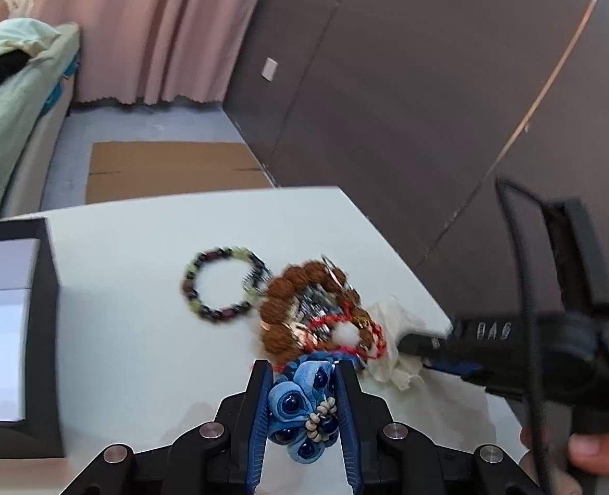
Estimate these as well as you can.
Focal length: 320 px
> The white desk seen at (132, 342) is how far from the camera in millimetres? Reply in plain English.
Maybe 165 mm.
> Between pixel (432, 347) and pixel (252, 411), which is further from where the shot was taken? Reply in plain English.
Pixel (432, 347) is further away.
> Let me check the distance from pixel (299, 156) to the white desk seen at (132, 342). [millimetres] Reply in plain English.
Close to 974 mm.
